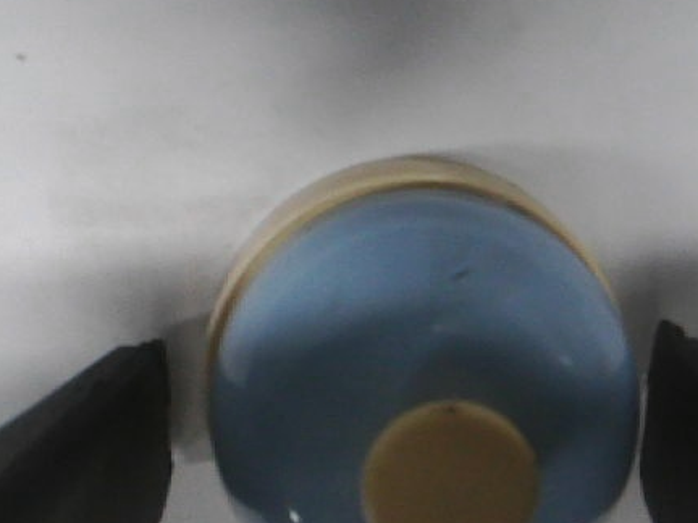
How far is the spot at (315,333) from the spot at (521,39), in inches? About 2.3 in.
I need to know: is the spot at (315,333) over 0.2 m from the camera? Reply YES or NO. NO.
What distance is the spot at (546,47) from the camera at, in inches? About 4.7 in.
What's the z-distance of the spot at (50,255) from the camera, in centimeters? About 12.8 cm.
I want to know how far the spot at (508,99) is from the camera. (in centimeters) About 12.2 cm.
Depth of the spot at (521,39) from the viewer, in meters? About 0.120 m.
